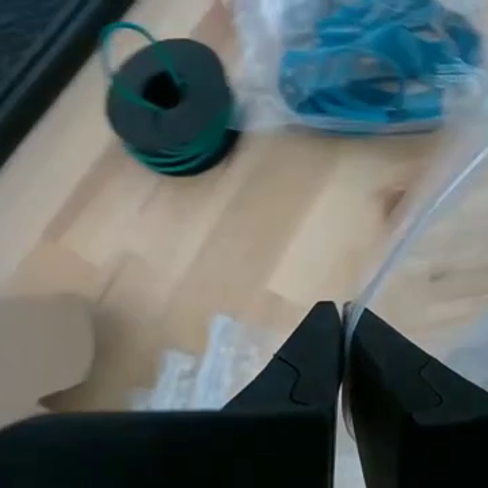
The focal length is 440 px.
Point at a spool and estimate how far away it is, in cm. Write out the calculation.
Pixel: (170, 102)
Endpoints: (168, 39), (175, 175)
Apparent size = √((175 − 168)² + (175 − 39)²) = 136 px
True size ≈ 7.3 cm
Depth = focal length × true size ÷ apparent size = 440 × 7.3 ÷ 136 = 23.6 cm
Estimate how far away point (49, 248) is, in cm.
25.0
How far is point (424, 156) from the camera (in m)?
0.243
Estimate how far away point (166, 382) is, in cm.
21.7
